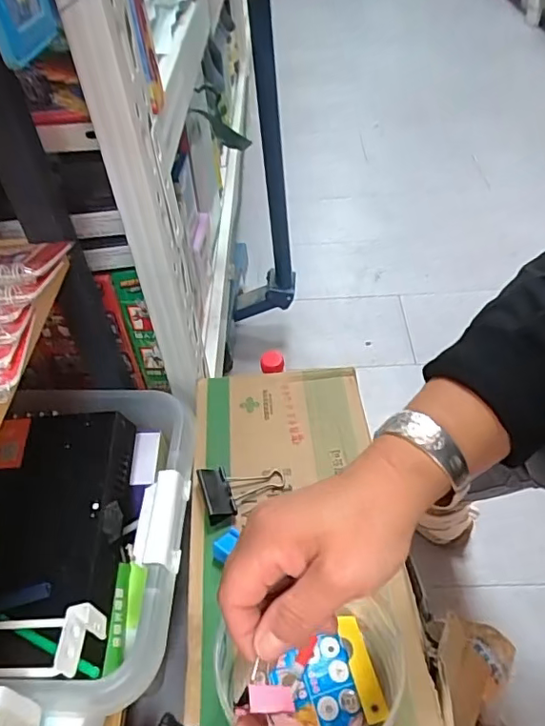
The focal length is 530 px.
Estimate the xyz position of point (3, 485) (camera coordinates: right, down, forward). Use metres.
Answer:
(-0.256, 0.117, 0.509)

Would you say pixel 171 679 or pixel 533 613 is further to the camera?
pixel 533 613

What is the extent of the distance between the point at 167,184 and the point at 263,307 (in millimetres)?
550

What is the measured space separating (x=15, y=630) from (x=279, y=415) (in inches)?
12.18

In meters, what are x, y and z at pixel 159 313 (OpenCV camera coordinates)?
(-0.121, -0.052, 0.570)

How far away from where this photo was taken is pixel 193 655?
16.67 inches

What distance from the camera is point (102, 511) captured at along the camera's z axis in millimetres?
491

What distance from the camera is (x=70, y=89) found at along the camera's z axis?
0.460 m

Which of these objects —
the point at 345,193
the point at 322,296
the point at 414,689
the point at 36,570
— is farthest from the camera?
the point at 345,193

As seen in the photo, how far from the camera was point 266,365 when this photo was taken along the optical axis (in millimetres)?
734

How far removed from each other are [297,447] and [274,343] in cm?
55.9

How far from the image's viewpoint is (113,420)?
1.743 feet

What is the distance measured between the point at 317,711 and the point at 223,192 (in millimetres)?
963

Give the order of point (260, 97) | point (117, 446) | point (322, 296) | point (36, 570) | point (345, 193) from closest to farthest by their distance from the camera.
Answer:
point (36, 570), point (117, 446), point (260, 97), point (322, 296), point (345, 193)

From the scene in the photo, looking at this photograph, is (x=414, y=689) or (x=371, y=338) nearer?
(x=414, y=689)

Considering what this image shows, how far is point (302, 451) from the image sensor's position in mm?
551

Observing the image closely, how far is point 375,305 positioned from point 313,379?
56.6 centimetres

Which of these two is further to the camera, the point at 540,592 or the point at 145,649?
the point at 540,592

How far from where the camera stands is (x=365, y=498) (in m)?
0.263

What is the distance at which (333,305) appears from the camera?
1.156m

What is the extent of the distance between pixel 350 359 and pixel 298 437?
52.2 cm

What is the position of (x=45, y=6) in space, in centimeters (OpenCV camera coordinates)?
(-13.8, -21.7, 32.4)

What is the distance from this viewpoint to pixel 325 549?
25.0 centimetres
